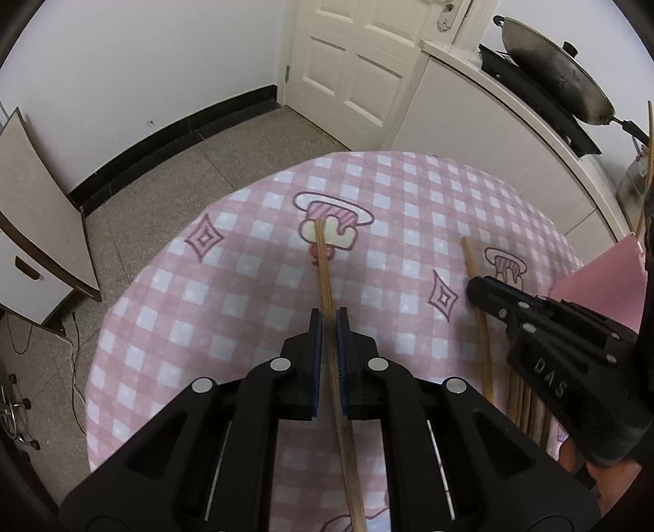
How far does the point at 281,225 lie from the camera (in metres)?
0.153

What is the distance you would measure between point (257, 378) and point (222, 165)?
118.4cm

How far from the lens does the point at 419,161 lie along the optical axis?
211mm

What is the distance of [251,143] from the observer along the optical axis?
1.156m

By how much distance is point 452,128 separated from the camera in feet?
1.199

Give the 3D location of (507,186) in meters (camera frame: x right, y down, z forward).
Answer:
(0.206, -0.076, 0.232)

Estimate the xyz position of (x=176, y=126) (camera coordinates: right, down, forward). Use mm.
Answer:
(-801, -661, 1027)

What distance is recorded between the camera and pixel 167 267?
0.127 meters

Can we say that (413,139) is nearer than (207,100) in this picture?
Yes

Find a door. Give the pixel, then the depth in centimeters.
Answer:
(360, 61), 86.4 centimeters

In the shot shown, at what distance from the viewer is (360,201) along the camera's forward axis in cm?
17.3

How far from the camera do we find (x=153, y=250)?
0.805 m

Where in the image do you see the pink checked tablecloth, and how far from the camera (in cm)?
(254,262), 13.9 cm

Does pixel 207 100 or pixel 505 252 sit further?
pixel 207 100

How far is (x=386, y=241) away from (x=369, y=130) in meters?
1.108

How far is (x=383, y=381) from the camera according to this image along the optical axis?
2.78 inches

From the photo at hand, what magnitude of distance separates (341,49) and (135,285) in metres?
1.213

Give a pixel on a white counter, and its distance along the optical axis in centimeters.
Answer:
(511, 123), 28.0 centimeters

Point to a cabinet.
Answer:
[33, 213]

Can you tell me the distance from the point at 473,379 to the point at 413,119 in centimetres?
44.3

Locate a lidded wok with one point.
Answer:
(552, 70)

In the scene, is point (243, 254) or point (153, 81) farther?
point (153, 81)

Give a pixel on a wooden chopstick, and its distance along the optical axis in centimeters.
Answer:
(324, 254), 14.9 centimeters
